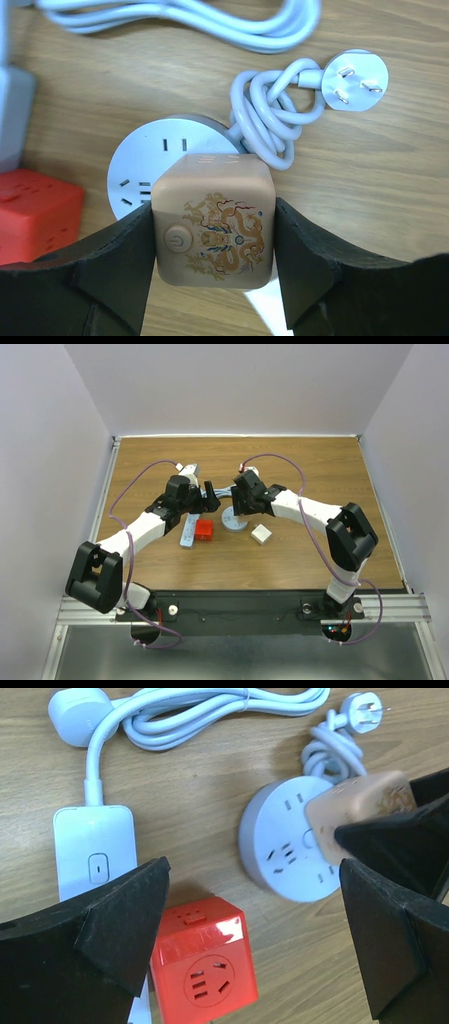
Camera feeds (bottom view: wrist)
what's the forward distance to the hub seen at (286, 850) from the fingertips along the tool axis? approx. 2.4in
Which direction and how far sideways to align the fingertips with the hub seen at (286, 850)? right by 0.8in
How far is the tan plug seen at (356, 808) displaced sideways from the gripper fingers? right by 2.5in
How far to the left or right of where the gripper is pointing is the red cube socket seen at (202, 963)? left by 1.3in
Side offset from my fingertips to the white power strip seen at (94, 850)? left by 3.8in
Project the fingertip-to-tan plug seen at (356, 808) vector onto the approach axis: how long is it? approx. 2.3in
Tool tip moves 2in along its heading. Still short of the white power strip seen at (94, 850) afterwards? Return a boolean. false
